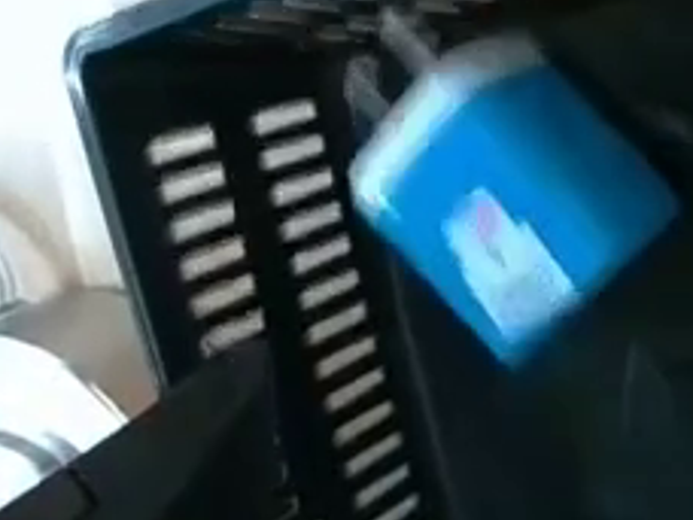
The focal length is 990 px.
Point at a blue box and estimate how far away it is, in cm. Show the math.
Location: (515, 208)
Edge pixels: (411, 90), (601, 291)
Size in the image = sqrt((601 - 411)^2 + (291 - 90)^2) = 277 px
True size ≈ 4.1 cm
Distance = focal length * true size / size in the image = 990 * 4.1 / 277 = 14.7 cm
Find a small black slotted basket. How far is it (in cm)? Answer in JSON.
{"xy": [363, 336], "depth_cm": 19.4}
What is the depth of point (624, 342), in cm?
17.7
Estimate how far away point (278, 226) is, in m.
0.182
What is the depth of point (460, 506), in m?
0.205
